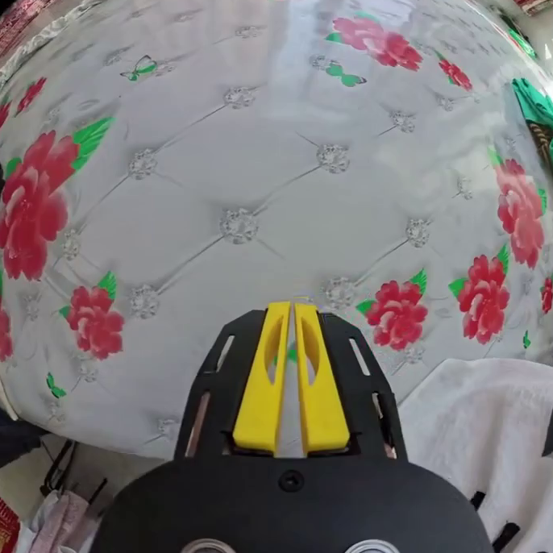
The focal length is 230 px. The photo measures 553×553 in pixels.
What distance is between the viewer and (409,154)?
0.23 metres

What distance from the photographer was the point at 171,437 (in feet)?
0.69

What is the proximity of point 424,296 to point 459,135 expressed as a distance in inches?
10.42

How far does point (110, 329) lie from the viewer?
0.20m

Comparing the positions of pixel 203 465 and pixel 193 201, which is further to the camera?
pixel 193 201

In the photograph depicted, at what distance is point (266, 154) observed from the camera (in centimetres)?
21.3

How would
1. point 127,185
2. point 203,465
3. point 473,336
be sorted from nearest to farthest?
point 203,465 → point 127,185 → point 473,336

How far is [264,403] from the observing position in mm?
67

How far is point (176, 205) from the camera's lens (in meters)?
0.21

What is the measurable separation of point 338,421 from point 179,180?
234mm

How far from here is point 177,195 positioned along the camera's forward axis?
20.7 cm

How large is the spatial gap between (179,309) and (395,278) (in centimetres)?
22.9

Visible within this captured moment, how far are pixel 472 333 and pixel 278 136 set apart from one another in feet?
1.18

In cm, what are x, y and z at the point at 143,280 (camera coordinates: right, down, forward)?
(-13.4, 0.1, 20.6)

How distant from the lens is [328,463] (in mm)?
43

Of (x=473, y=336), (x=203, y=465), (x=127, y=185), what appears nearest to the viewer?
(x=203, y=465)

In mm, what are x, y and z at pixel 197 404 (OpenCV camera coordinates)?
(-28, 42, 67)

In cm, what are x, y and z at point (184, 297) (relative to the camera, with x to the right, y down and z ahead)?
(-9.0, 1.9, 21.0)

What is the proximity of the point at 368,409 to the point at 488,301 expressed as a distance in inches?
13.45

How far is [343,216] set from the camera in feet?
0.73

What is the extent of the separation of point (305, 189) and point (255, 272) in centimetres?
9.6

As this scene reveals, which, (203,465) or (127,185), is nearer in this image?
(203,465)
